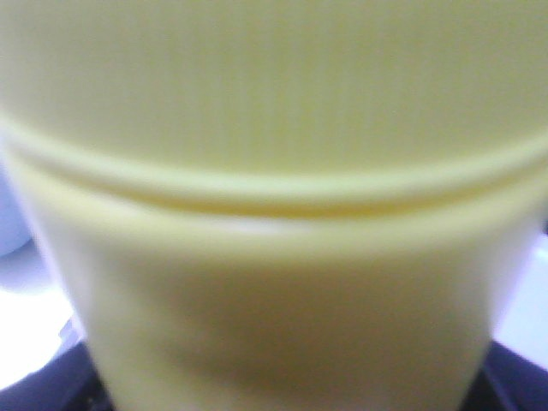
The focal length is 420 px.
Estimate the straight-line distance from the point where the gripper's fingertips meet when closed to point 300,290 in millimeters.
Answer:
24

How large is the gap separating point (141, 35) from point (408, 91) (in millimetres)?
112

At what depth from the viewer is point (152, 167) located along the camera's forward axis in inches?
7.89

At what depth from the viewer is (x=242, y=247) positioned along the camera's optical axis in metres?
0.155

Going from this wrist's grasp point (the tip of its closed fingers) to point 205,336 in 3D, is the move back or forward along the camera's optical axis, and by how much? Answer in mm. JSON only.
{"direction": "back", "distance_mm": 33}

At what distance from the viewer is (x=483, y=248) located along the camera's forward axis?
0.664ft

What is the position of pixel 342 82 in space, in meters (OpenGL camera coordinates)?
(0.030, 0.047, -0.176)

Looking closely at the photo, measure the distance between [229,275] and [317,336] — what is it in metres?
0.033

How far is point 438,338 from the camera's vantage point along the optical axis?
0.118m

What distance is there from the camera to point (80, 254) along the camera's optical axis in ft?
0.537

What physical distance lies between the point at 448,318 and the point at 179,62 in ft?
0.470

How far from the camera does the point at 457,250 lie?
0.624ft

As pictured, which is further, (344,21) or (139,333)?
(344,21)

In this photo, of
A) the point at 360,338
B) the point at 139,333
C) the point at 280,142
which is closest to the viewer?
the point at 360,338

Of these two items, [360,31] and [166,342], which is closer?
[166,342]

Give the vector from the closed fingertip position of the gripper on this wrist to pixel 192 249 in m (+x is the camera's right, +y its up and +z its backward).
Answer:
(-0.026, 0.016, -0.006)

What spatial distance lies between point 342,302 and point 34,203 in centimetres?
17.6

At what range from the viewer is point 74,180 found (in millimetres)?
204

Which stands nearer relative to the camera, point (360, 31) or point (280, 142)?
point (360, 31)

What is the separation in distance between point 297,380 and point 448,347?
0.162ft

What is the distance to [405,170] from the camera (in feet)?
0.654

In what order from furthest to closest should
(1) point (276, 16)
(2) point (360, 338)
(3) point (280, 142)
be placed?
(3) point (280, 142)
(1) point (276, 16)
(2) point (360, 338)

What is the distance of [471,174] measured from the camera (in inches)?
8.25

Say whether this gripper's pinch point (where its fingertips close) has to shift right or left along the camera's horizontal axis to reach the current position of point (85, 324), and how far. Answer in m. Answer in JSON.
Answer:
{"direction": "left", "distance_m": 0.045}

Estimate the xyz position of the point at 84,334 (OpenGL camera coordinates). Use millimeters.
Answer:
(-44, -32, -99)

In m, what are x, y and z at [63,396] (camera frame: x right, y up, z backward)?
(-0.030, -0.029, -0.061)

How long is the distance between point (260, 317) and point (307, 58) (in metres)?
0.103
